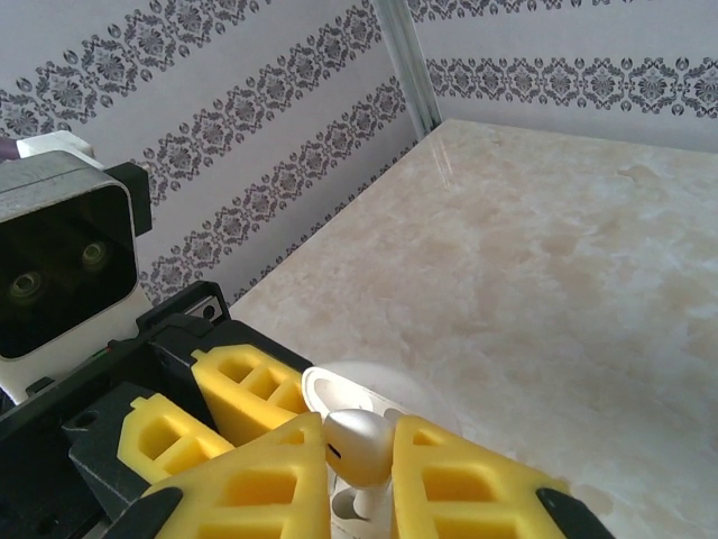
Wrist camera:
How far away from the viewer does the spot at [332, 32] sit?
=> 69.8 centimetres or so.
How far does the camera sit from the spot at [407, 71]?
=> Close to 79.3 centimetres.
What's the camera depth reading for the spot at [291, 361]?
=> 14.6 centimetres from the camera.
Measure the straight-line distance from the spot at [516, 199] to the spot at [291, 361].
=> It's about 52.0 centimetres.
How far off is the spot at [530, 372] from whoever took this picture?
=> 41.9 centimetres from the camera.
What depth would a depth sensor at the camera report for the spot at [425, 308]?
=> Roughly 52.4 centimetres.
